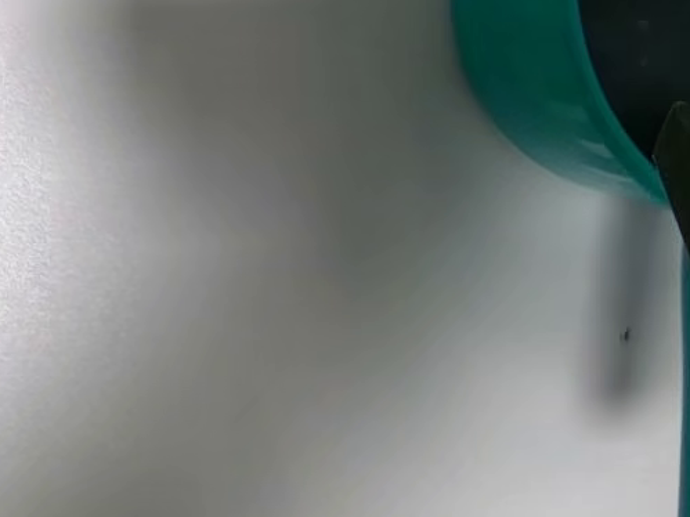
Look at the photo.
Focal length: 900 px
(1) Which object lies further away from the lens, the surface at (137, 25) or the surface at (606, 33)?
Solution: the surface at (606, 33)
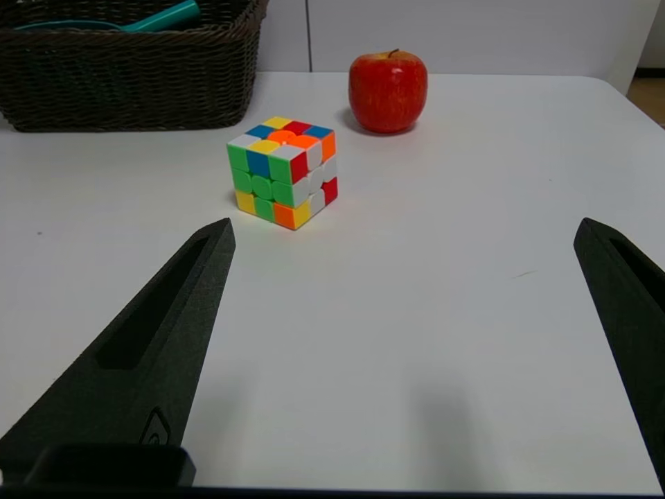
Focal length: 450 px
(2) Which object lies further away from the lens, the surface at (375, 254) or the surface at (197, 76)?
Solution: the surface at (197, 76)
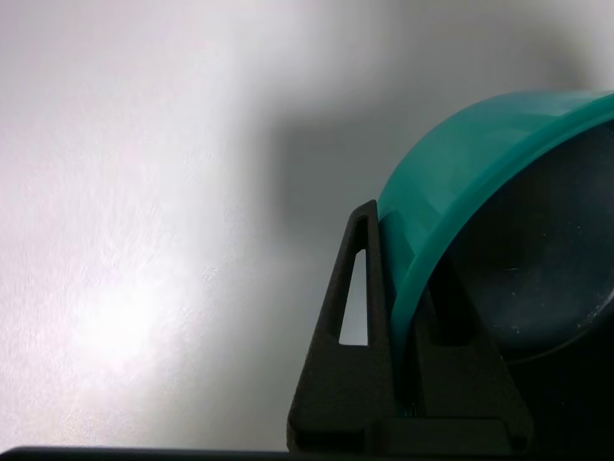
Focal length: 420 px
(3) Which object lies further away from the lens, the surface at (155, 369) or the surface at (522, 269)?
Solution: the surface at (155, 369)
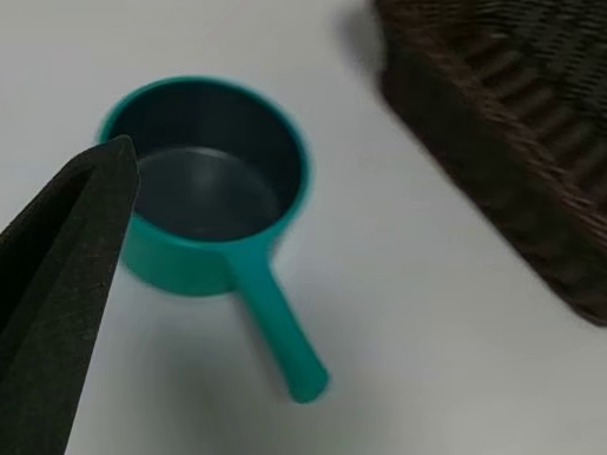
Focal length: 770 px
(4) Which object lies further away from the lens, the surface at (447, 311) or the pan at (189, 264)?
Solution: the surface at (447, 311)
